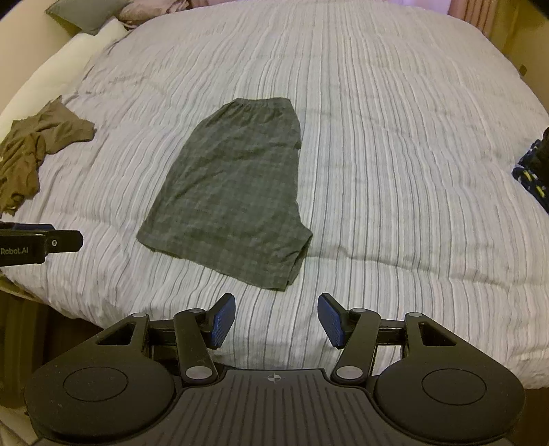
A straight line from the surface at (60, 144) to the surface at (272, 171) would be 0.652 m long.
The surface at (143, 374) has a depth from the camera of 0.052 m.
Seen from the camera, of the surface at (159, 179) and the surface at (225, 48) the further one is the surface at (225, 48).
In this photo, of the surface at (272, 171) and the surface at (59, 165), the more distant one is the surface at (59, 165).
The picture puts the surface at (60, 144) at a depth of 0.523 m.
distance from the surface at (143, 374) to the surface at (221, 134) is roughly 0.474 m
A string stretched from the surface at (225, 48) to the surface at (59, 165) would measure 0.620 m.
